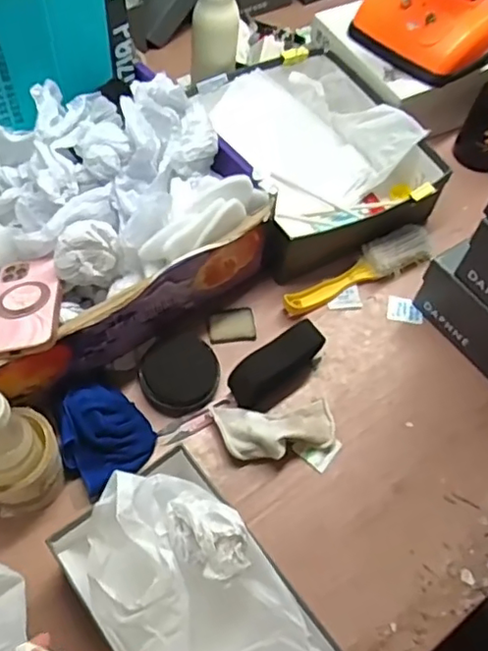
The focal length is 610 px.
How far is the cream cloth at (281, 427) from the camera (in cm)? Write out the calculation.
Opposite edges: (220, 435), (335, 427)
Physical size: about 13.1 cm
Apparent size = sqrt((335 - 220)^2 + (435 - 427)^2) = 115 px
Depth = focal length * physical size / apparent size = 610 * 13.1 / 115 = 69.5 cm
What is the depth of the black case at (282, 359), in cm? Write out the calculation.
Opposite edges: (235, 403), (320, 331)
Physical size: about 13.1 cm
Apparent size = sqrt((320 - 235)^2 + (403 - 331)^2) = 111 px
Depth = focal length * physical size / apparent size = 610 * 13.1 / 111 = 72.0 cm
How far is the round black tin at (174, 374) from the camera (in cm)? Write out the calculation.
Opposite edges: (180, 333), (180, 417)
Physical size: about 9.9 cm
Apparent size = 417 - 333 = 84 px
Depth = focal length * physical size / apparent size = 610 * 9.9 / 84 = 71.9 cm
